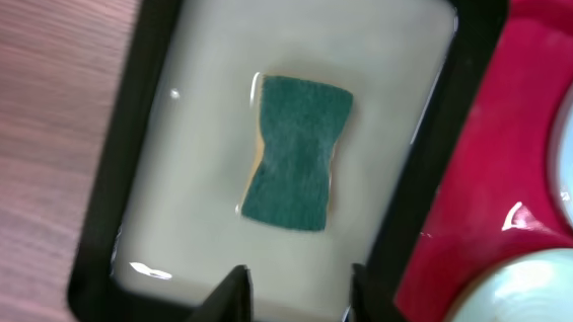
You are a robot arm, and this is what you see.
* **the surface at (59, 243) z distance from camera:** 22.6 cm
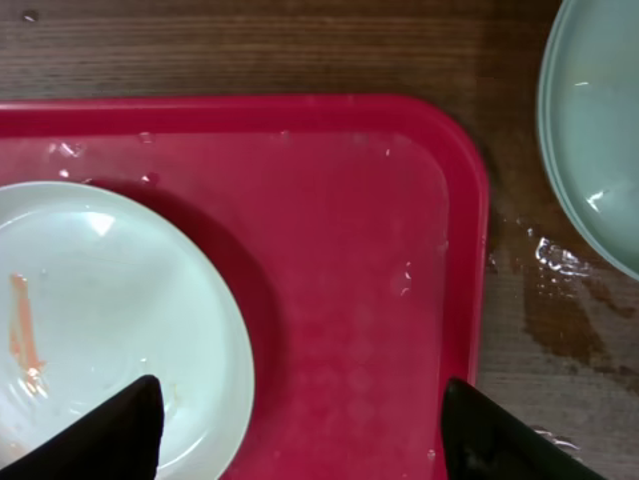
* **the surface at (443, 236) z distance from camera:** 21.4 cm
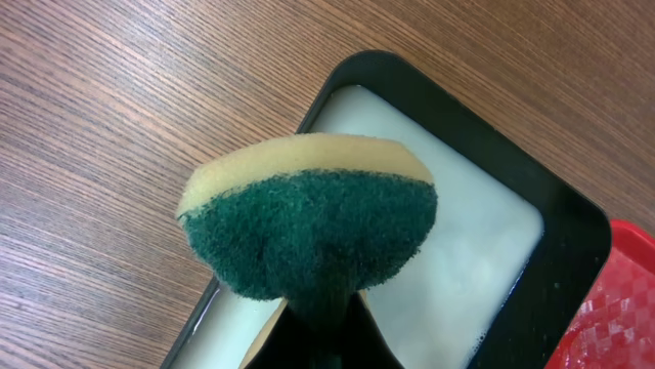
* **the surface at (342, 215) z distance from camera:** 6.7 cm
